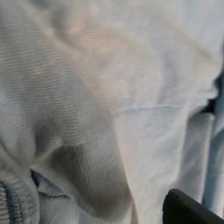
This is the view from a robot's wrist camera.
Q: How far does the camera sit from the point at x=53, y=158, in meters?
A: 0.10 meters.
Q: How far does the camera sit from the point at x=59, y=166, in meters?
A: 0.10 meters.
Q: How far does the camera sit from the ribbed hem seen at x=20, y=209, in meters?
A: 0.09 meters.
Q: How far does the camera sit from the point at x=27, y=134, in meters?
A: 0.09 meters.
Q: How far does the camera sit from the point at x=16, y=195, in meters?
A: 0.09 meters.
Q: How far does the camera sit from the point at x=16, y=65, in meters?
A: 0.08 meters.
